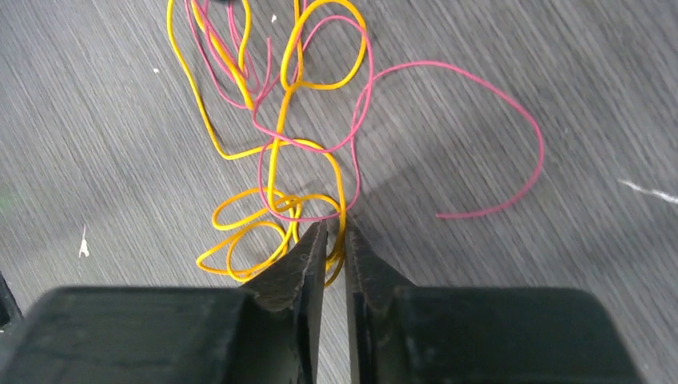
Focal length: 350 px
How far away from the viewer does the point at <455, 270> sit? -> Somewhere near 140 millimetres.
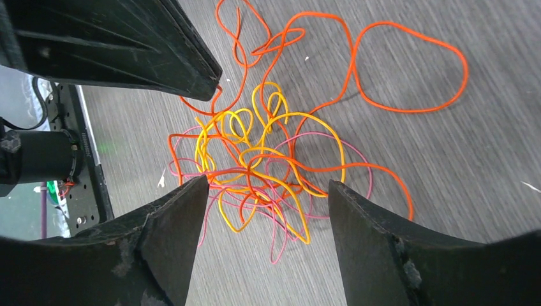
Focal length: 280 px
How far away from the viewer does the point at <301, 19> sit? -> Somewhere near 202 millimetres.
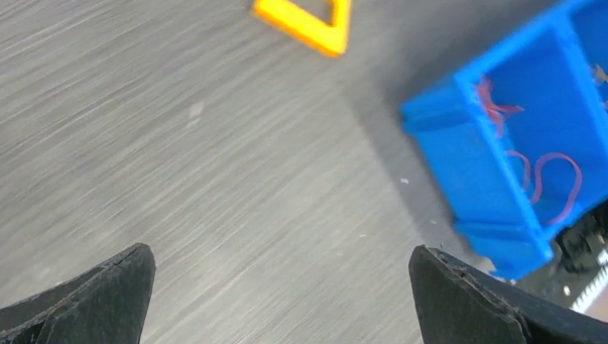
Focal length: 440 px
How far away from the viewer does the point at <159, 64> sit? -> Somewhere near 399 millimetres.
